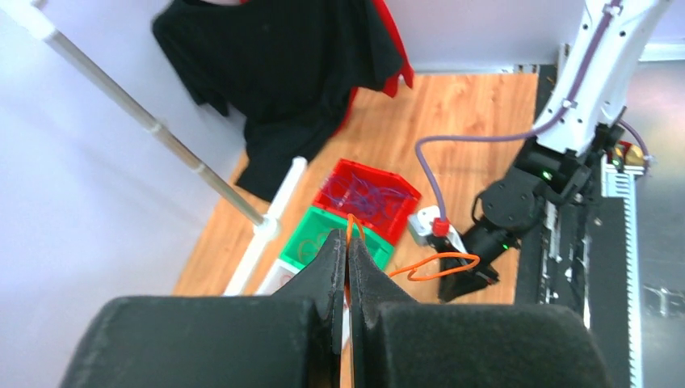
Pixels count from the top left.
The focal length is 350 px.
How far back from the lens is the surface at 653,21? Tell me briefly.
The camera sees the surface at 653,21 at a depth of 36.2 cm.
How far back from the lens is the surface at 313,170? Tell me briefly.
The camera sees the surface at 313,170 at a depth of 84.4 cm.
How far back from the lens is the surface at 310,162? Tell me briefly.
The camera sees the surface at 310,162 at a depth of 85.8 cm.
